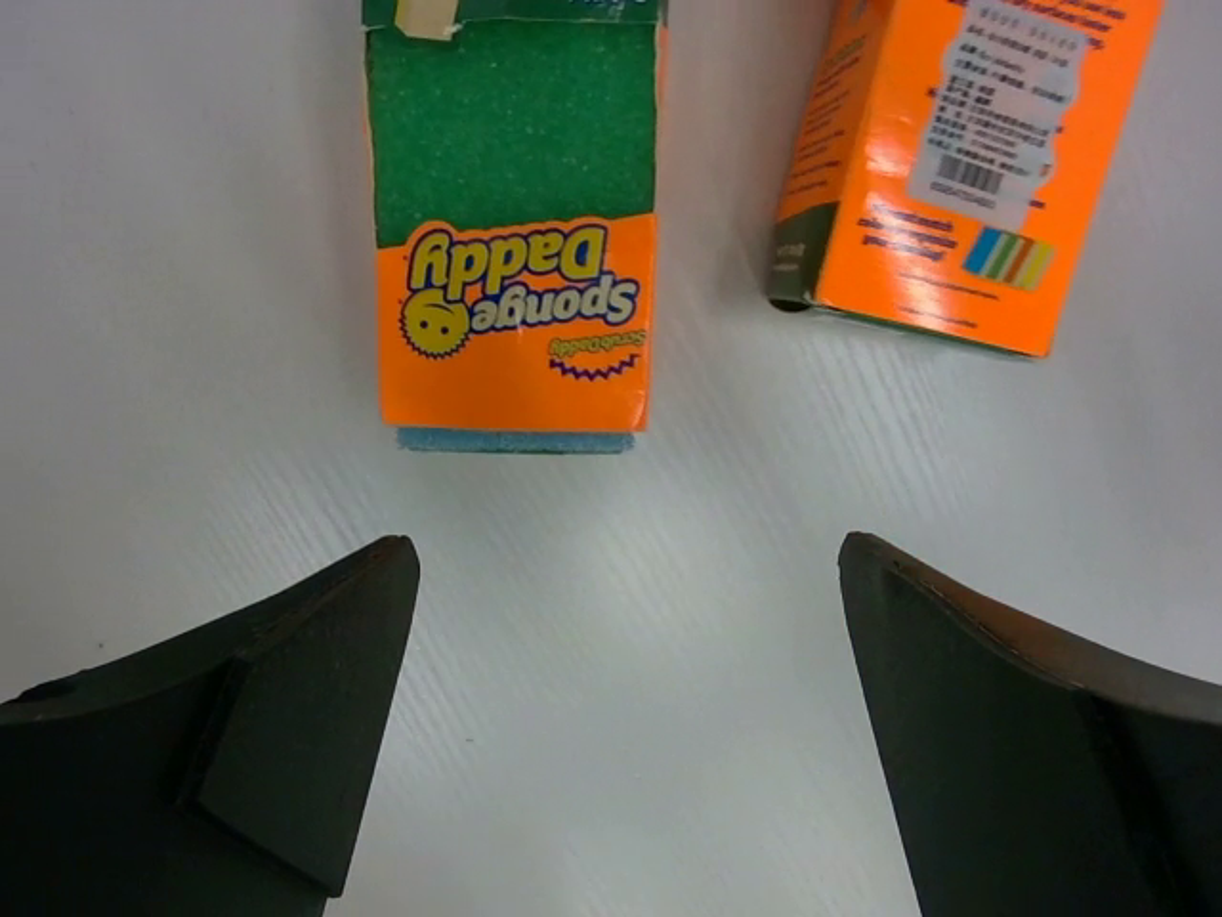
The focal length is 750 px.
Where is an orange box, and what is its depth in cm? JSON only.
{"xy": [961, 128], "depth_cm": 18.7}
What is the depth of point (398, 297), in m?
0.18
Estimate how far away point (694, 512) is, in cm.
25.2
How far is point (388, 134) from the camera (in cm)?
17.4
